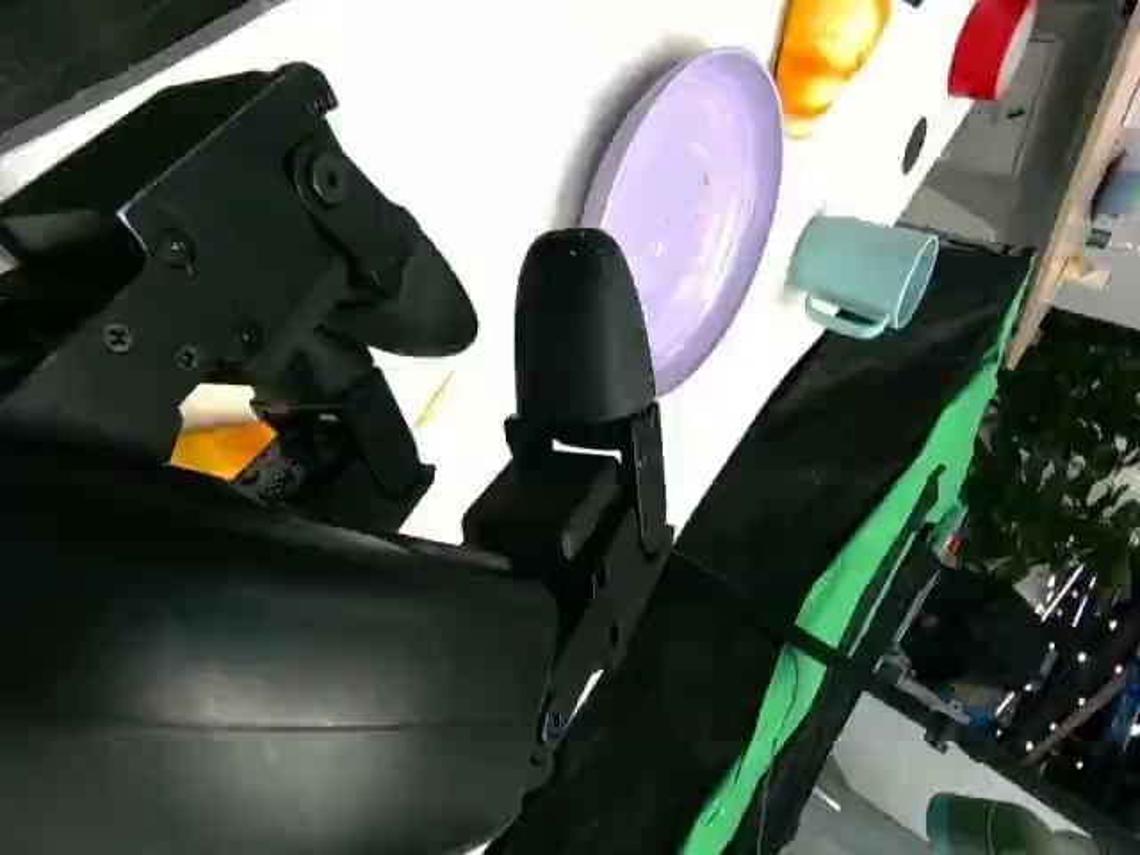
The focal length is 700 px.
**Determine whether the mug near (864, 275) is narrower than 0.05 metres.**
no

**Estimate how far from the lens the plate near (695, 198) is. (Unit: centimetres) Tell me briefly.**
The plate near (695, 198) is at a depth of 41.0 centimetres.

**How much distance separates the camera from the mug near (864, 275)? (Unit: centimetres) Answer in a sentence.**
In this image, the depth of the mug near (864, 275) is roughly 54.4 centimetres.

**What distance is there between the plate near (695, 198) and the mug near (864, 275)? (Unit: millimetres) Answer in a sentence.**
In the real scene, the plate near (695, 198) and the mug near (864, 275) are separated by 207 millimetres, point to point.

